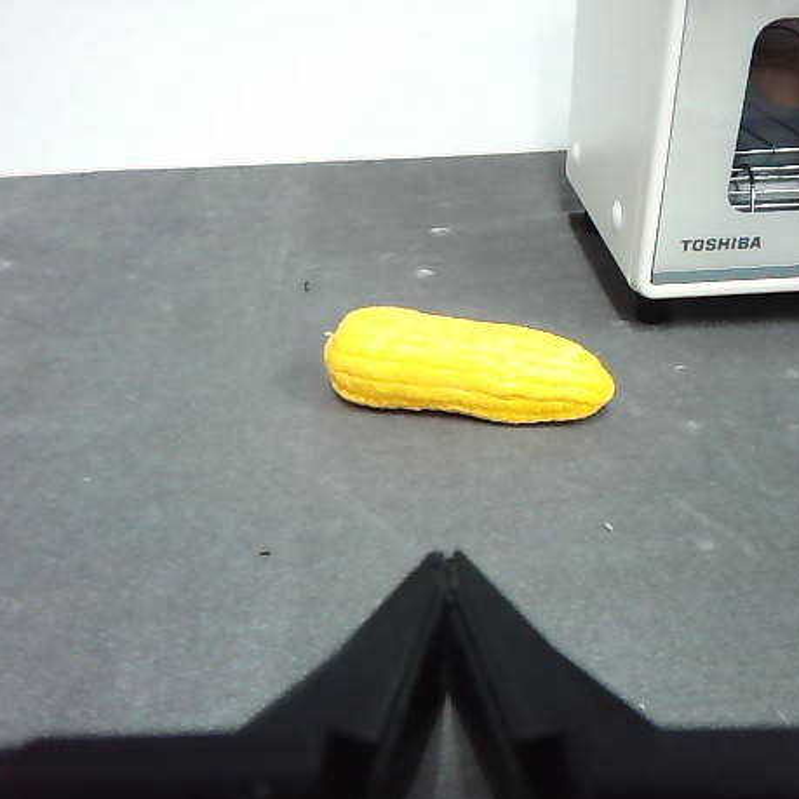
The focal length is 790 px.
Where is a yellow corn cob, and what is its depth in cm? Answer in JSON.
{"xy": [390, 357], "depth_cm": 35.5}
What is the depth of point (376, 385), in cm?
36.1
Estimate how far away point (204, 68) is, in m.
0.674
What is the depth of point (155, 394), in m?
0.397
